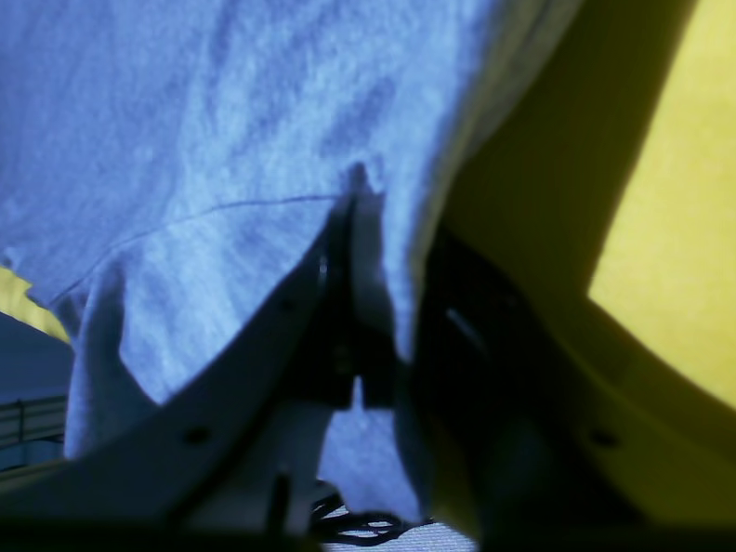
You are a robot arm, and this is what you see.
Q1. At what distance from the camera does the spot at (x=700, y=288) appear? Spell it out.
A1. Nine centimetres

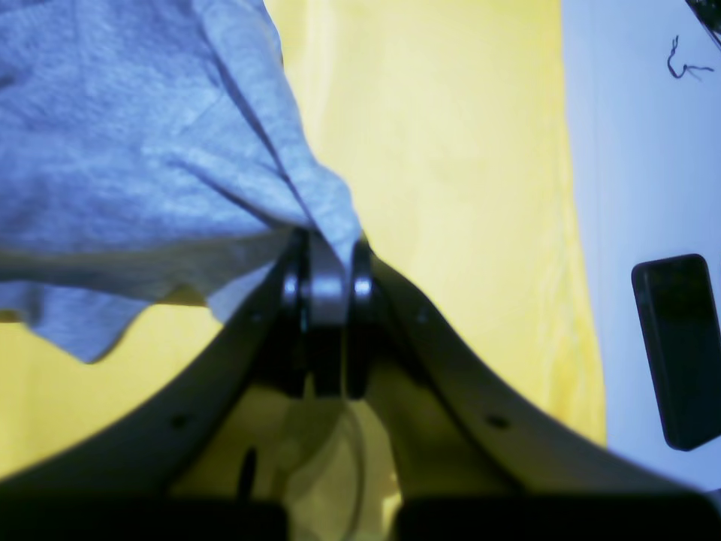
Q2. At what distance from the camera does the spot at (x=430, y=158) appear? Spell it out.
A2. Twenty-seven centimetres

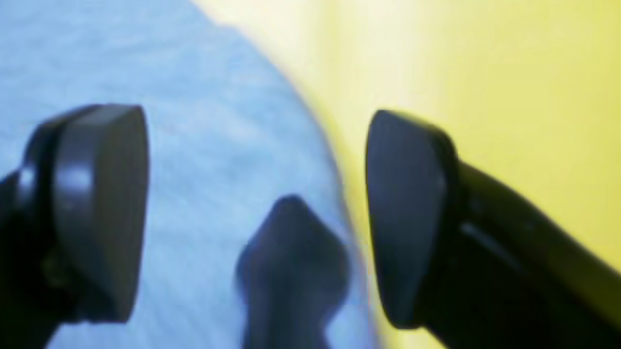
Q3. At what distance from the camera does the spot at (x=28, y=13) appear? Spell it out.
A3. Twenty-three centimetres

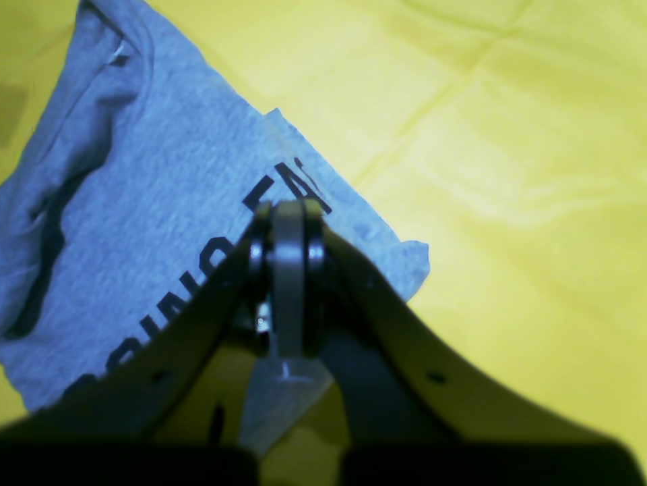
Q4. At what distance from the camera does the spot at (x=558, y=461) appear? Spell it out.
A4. Four centimetres

